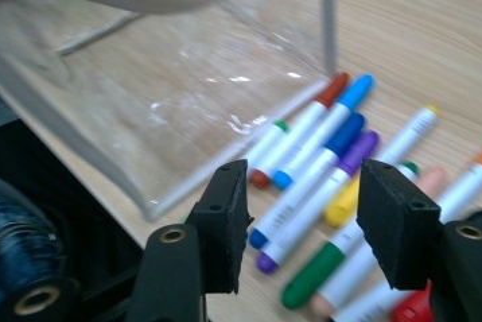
What length does the green-capped marker at <318, 274> have? roughly 1.9 inches
Width of the green-capped marker at <318, 274> please. roughly 0.6 inches
Estimate the camera's range to the blue marker at <311, 178>. roughly 8.4 inches
How far does the camera sit from the purple marker at <318, 202>? roughly 8.0 inches
